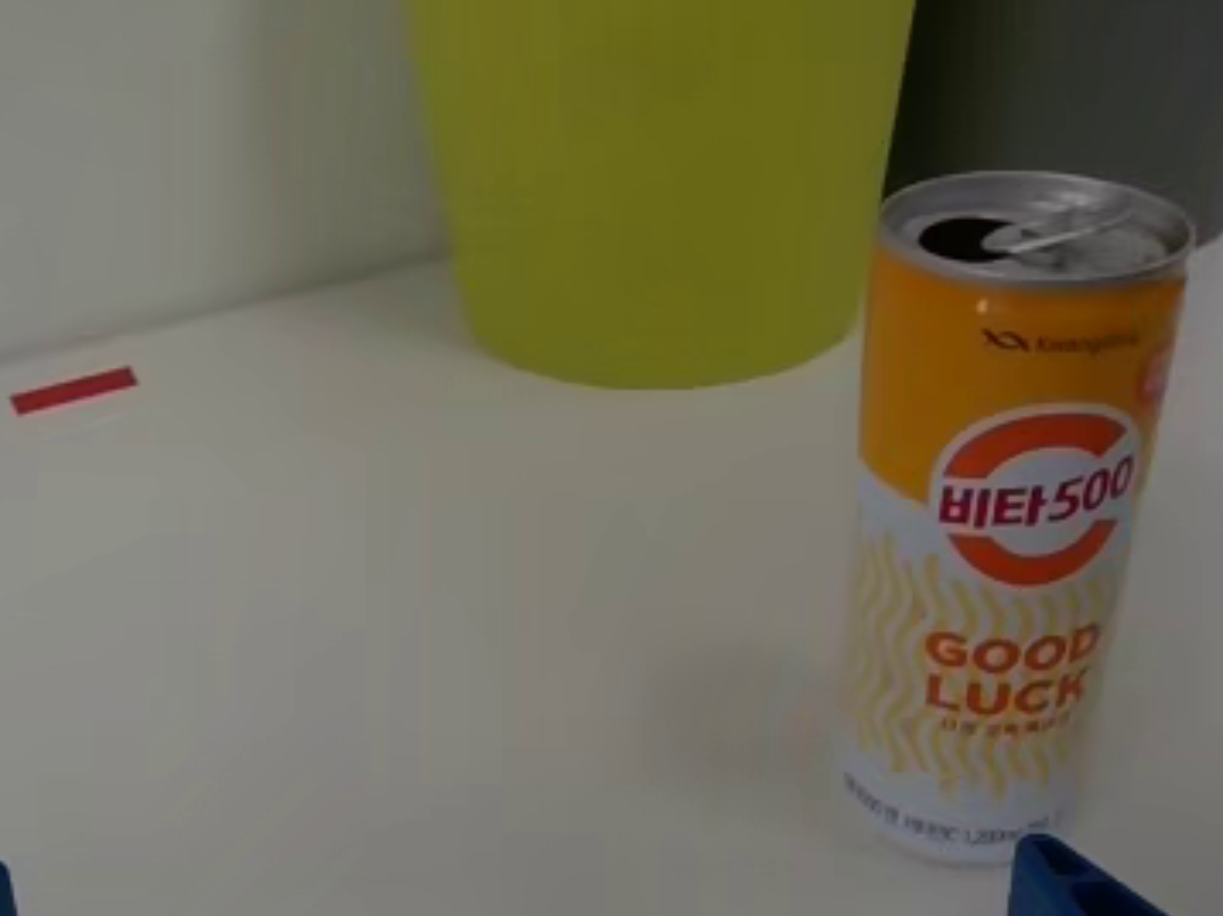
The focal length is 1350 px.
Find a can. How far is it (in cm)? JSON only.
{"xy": [1016, 374], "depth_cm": 21.8}
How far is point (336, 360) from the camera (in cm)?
51.4
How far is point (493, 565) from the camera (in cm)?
39.0
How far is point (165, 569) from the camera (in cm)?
39.8
